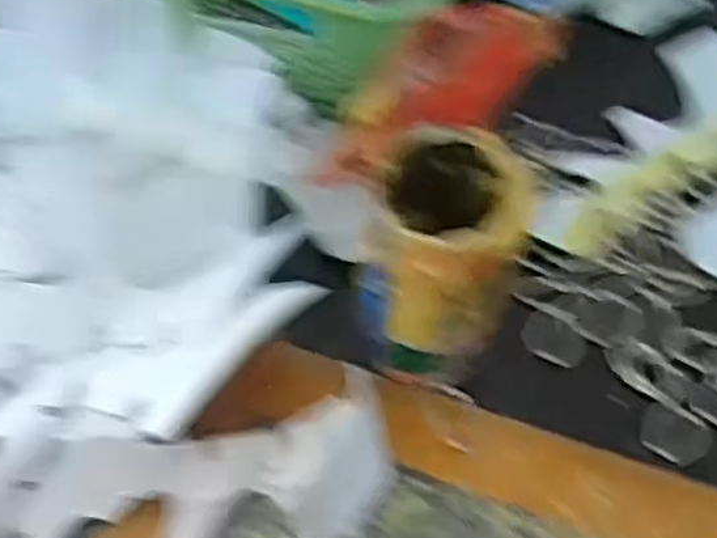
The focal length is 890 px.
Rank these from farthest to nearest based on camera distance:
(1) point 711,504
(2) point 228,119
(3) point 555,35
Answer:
1. (2) point 228,119
2. (1) point 711,504
3. (3) point 555,35

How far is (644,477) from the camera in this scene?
434 millimetres

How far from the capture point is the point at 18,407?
0.413 m

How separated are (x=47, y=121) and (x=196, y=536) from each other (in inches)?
9.61

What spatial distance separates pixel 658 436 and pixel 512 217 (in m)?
0.153

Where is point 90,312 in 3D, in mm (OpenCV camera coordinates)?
(-136, 22, 444)

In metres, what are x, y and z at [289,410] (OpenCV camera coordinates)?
(-0.033, 0.067, 0.420)

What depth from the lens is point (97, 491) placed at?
0.398 meters

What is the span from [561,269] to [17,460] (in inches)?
11.57

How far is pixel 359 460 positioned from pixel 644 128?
0.922ft

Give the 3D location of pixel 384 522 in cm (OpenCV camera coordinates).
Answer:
(1.1, 11.5, 40.5)

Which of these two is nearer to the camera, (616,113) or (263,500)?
(263,500)

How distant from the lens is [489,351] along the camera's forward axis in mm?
446

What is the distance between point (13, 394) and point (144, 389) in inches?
2.73

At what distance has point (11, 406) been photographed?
414 millimetres

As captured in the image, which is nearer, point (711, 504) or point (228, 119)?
point (711, 504)

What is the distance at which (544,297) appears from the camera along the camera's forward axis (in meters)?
0.480

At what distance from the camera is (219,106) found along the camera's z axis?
479 millimetres

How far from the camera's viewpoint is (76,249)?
0.462 metres

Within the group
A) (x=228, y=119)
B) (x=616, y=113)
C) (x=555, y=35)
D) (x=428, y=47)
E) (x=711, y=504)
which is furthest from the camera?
(x=616, y=113)

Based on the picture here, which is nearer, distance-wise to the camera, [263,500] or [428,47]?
[428,47]

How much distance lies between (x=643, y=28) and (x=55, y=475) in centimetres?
47.3

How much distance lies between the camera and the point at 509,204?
1.209 feet
